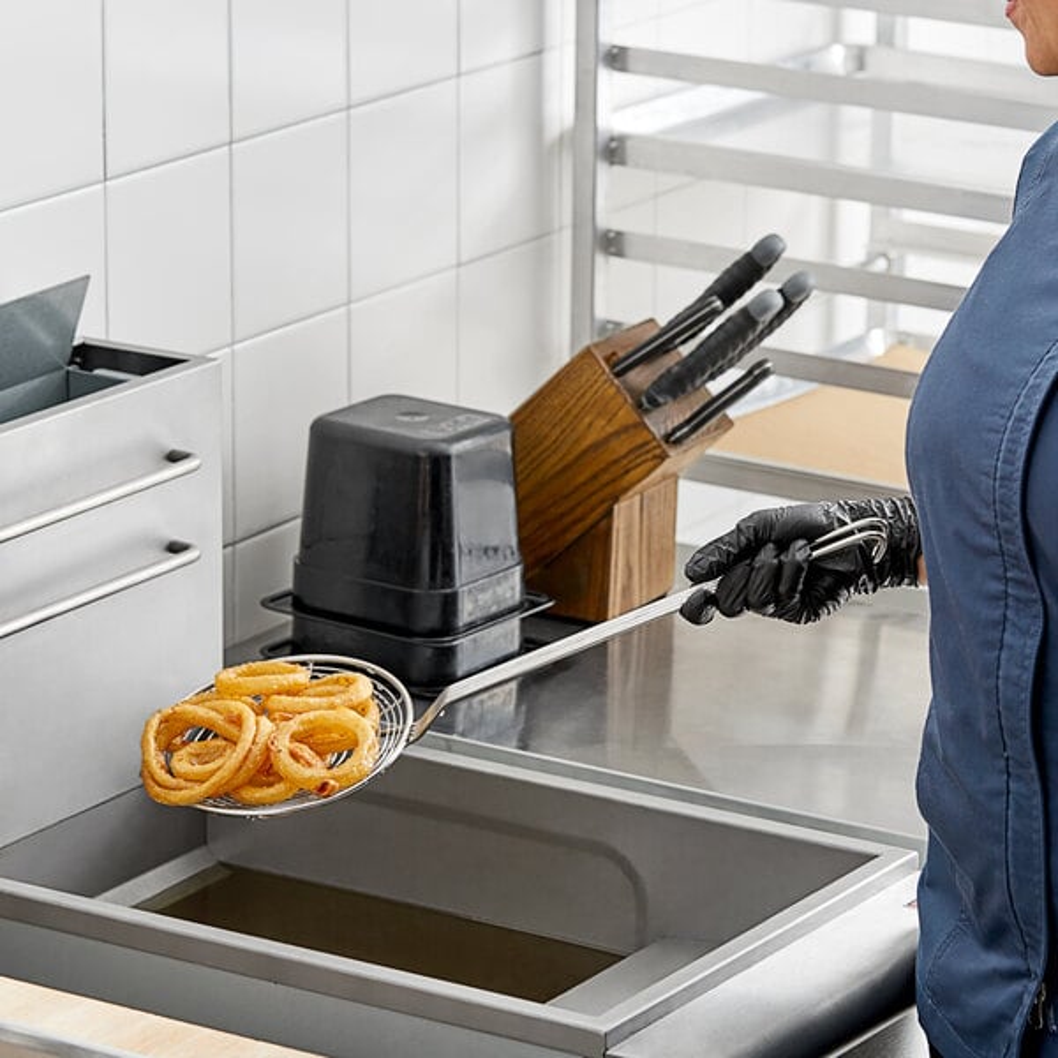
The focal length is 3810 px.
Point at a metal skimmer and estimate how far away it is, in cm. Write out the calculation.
Pixel: (492, 678)
Opposite edges: (201, 804), (884, 524)
Size in pixels = √((884 - 201)² + (804 - 524)²) = 738 px
Real size ≈ 47.8 cm
Depth = focal length · real size / size in pixels = 3810 · 47.8 / 738 = 246.8 cm
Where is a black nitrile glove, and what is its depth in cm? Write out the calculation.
Pixel: (789, 566)
Opposite edges: (683, 605), (917, 535)
Size in pixels = √((917 - 683)² + (605 - 535)²) = 244 px
Real size ≈ 15.9 cm
Depth = focal length · real size / size in pixels = 3810 · 15.9 / 244 = 248.3 cm
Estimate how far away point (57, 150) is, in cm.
266.8
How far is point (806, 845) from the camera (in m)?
2.515
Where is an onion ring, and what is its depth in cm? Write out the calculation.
Pixel: (182, 725)
Opposite edges: (141, 774), (256, 718)
Size in pixels = √((256 - 141)² + (774 - 718)²) = 128 px
Real size ≈ 8.3 cm
Depth = focal length · real size / size in pixels = 3810 · 8.3 / 128 = 247.1 cm
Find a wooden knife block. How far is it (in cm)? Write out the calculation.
Pixel: (600, 480)
Opposite edges: (589, 618), (621, 332)
Size in pixels = √((621 - 589)² + (618 - 332)²) = 288 px
Real size ≈ 22.4 cm
Depth = focal length · real size / size in pixels = 3810 · 22.4 / 288 = 296.3 cm
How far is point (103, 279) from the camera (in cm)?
274.0
